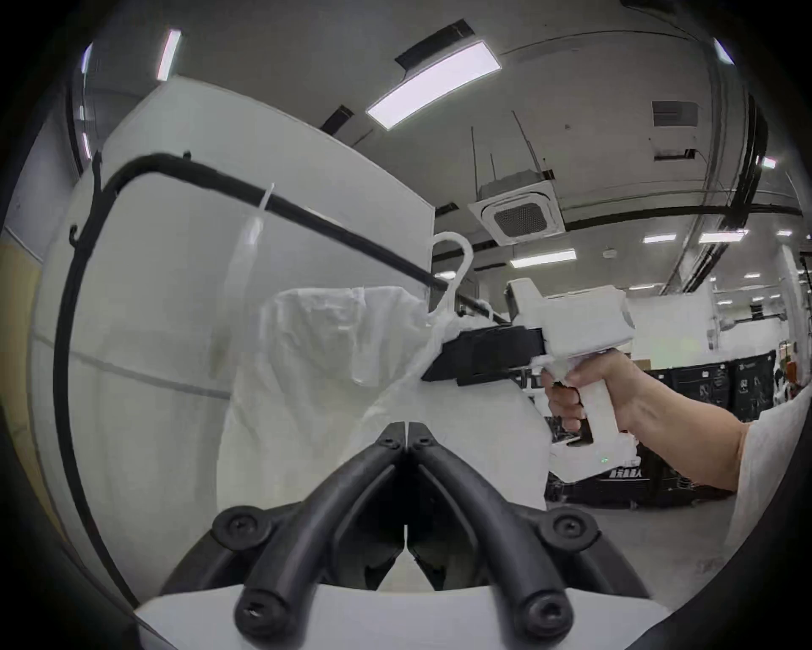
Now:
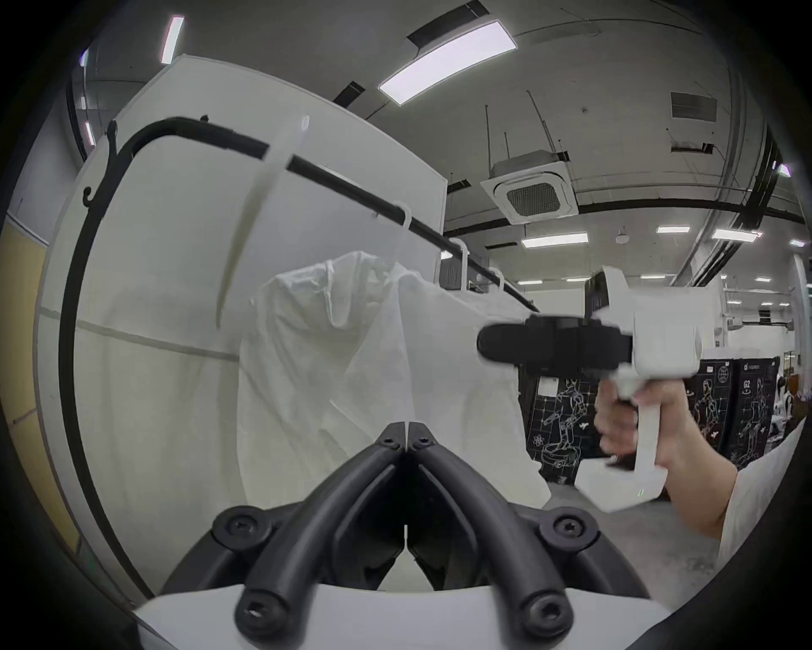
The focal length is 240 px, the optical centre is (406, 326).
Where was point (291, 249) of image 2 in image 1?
[279, 285]
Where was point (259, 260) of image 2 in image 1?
[248, 297]
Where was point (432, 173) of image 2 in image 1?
[419, 201]
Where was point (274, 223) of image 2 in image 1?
[262, 259]
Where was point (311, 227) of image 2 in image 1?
[299, 262]
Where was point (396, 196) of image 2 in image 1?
[380, 228]
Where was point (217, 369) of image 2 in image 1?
[209, 405]
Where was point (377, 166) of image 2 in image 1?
[364, 198]
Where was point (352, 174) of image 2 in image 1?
[339, 206]
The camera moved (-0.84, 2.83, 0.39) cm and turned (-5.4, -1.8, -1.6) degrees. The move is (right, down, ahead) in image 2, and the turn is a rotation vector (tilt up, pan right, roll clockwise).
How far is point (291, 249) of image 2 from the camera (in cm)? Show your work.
In image 1: (279, 285)
Lens distortion: too large to triangulate
Estimated depth: about 49.3 cm
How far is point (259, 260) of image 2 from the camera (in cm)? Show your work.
In image 1: (248, 297)
Lens distortion: too large to triangulate
Estimated depth: about 44.2 cm
